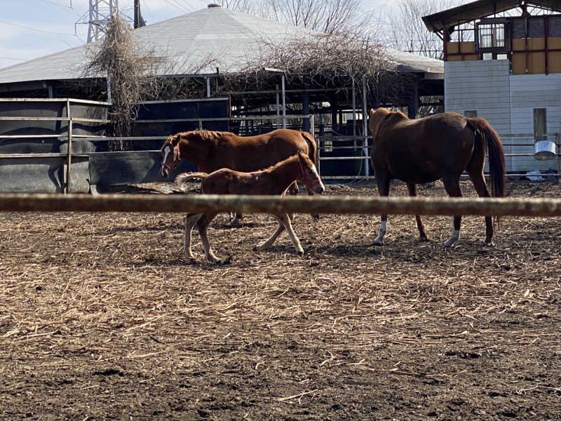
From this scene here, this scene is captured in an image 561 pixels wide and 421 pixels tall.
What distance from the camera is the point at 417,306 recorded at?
567 centimetres

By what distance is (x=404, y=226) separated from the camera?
1053 cm

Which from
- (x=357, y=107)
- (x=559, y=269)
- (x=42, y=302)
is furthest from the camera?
(x=357, y=107)

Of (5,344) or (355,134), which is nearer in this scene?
(5,344)

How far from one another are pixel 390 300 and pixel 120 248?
4.19 metres

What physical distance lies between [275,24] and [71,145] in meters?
15.0

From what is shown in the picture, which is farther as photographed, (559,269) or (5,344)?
(559,269)

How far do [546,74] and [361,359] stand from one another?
2287 centimetres

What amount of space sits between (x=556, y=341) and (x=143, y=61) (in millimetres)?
18818

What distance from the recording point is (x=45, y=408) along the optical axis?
3.54m

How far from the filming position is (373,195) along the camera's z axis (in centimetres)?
1480

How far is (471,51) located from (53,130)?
15.3 meters

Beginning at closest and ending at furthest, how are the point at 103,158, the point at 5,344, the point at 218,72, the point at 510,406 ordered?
the point at 510,406
the point at 5,344
the point at 103,158
the point at 218,72

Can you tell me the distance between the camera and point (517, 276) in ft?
22.2

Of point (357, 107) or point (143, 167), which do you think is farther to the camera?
point (357, 107)

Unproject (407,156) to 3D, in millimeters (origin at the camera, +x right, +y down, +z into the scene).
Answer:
(1633, -692, 8953)

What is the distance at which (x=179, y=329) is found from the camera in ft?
16.6

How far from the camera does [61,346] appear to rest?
4.67 m

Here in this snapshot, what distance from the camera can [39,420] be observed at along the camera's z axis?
3.39m

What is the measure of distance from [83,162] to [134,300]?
12.4m

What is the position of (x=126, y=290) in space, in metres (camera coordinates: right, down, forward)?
(-1.41, 0.73, 6.36)

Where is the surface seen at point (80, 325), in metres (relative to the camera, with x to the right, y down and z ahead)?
(-1.50, 0.86, 5.20)

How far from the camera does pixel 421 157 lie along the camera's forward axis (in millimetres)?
8773
